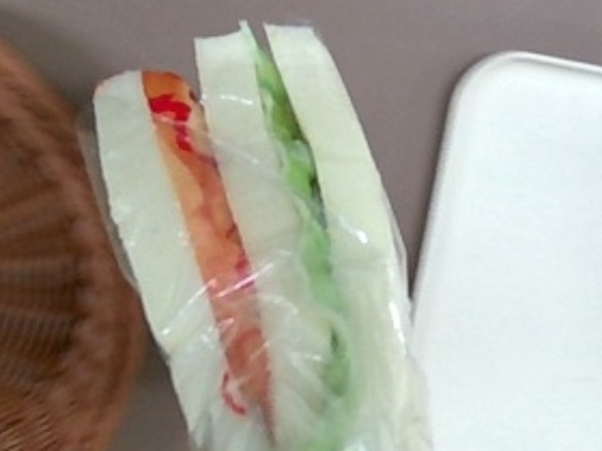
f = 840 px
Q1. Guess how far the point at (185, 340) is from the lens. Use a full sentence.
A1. Measured from the camera, the point at (185, 340) is 13.5 cm away.

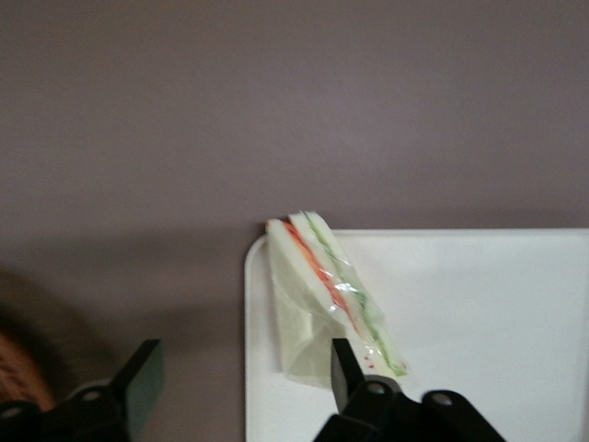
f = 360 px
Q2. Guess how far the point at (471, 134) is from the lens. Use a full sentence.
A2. Measured from the camera, the point at (471, 134) is 33.5 cm away.

